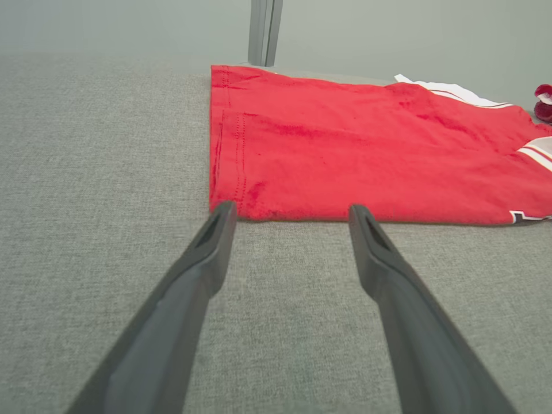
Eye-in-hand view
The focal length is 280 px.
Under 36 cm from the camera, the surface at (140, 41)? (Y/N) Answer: N
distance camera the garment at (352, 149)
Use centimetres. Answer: 22.7 cm
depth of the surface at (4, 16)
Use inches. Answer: 19.0 in
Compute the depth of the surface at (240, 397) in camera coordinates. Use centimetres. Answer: 12.3 cm
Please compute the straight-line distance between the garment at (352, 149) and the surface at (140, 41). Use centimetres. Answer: 55.2 cm
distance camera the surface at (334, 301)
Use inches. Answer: 6.1 in
